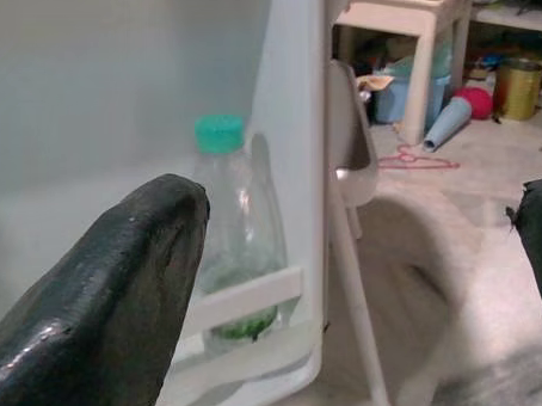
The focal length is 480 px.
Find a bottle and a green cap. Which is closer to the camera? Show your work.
Bottle: pixel (245, 250), depth ≈ 38.3 cm
Green cap: pixel (217, 130), depth ≈ 30.1 cm
Comparison: 30.1 < 38.3
Answer: green cap
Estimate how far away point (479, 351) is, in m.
0.824
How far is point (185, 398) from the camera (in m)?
0.348
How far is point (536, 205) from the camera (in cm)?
9.4
